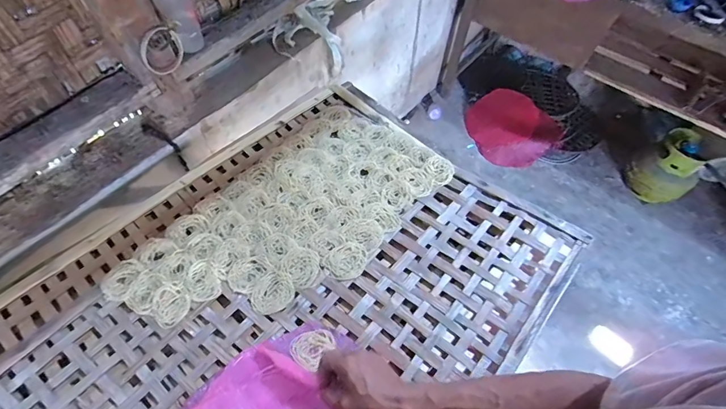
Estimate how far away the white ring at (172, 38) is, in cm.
79.8
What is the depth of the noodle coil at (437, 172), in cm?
84.7
